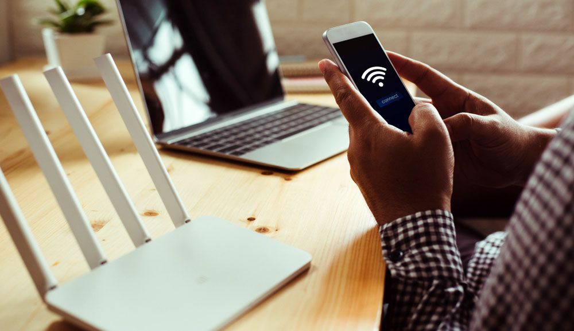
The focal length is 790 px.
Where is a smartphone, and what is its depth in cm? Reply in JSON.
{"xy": [371, 71], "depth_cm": 82.6}
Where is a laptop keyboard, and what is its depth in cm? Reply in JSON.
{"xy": [262, 130], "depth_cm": 102.3}
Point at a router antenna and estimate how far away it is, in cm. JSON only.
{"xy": [97, 156], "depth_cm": 70.5}
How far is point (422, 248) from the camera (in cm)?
70.9
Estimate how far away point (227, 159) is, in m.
0.936
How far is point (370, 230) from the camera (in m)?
0.764
